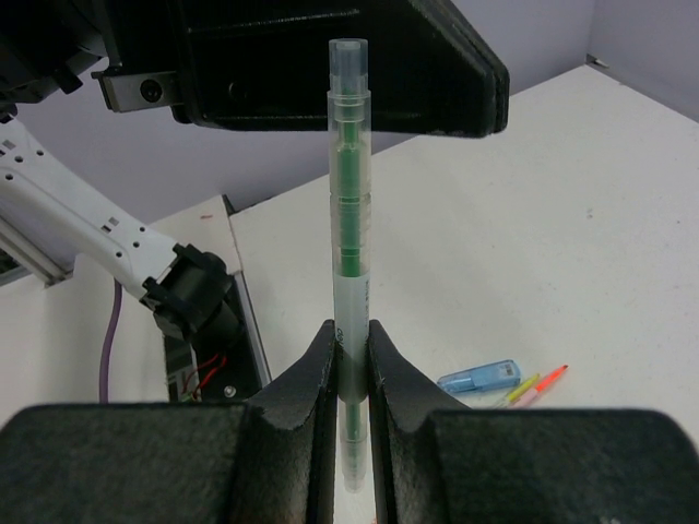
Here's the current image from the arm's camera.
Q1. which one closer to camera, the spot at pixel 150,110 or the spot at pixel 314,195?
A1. the spot at pixel 150,110

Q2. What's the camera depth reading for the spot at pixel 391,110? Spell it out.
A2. ninety-eight millimetres

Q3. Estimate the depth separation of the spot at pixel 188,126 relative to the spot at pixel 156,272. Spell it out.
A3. two hundred eighteen millimetres

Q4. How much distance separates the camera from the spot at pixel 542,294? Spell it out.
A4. five hundred three millimetres

